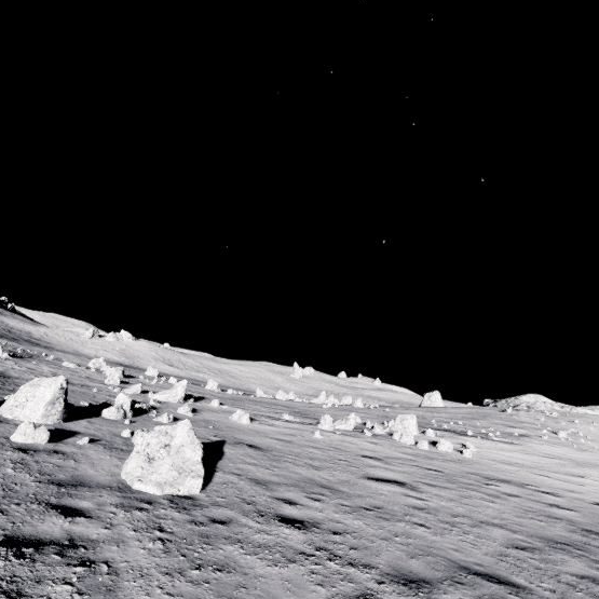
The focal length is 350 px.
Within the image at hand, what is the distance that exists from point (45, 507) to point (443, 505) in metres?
9.17

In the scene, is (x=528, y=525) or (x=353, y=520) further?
(x=528, y=525)

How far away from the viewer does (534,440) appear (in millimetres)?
26228

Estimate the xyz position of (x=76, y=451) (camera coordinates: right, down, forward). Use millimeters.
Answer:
(-5186, 3544, 7843)

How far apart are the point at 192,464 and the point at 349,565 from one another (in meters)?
3.85

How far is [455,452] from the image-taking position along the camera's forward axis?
58.6 feet

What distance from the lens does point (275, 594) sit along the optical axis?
4199mm

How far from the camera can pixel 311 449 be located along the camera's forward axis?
44.6 feet

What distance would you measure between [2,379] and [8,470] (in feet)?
42.4

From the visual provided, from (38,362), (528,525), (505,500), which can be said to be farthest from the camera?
(38,362)

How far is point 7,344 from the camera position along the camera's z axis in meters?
34.6

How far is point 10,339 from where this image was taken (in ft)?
151

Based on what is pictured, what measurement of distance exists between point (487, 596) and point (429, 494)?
5275 mm

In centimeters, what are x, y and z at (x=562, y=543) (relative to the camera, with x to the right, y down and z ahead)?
(614, 573, 829)

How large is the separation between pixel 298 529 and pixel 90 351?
71629 millimetres

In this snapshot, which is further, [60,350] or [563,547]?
[60,350]

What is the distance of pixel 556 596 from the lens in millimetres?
5670

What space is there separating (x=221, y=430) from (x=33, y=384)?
269 inches

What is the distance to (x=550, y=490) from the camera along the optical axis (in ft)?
44.3

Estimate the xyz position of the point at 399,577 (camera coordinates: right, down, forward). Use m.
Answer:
(1.49, 4.17, 5.21)

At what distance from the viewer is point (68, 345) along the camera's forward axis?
6453 cm

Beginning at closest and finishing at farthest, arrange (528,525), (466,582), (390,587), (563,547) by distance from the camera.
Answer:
(390,587) → (466,582) → (563,547) → (528,525)

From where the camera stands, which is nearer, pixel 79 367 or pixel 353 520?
pixel 353 520
